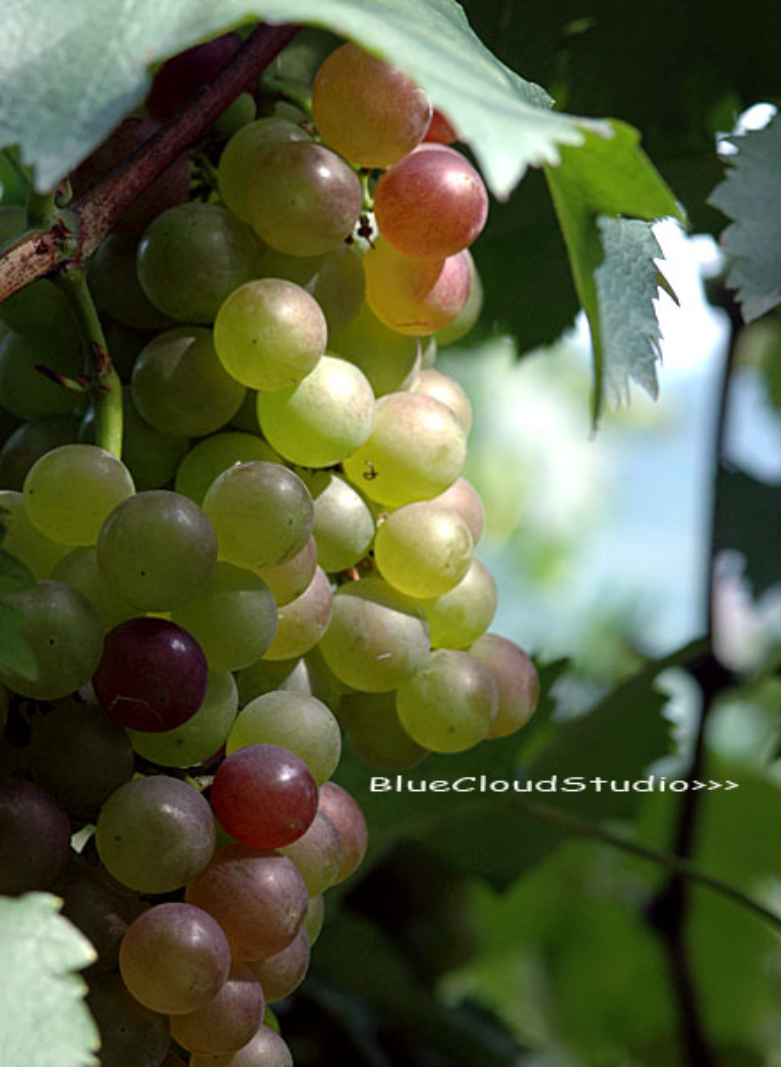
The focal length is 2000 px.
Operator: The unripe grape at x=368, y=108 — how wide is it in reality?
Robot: 0.6 in
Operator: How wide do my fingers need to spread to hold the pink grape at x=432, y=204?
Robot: 0.7 in
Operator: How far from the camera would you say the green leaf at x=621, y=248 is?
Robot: 11.3 in
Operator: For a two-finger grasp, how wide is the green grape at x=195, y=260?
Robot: 0.6 in
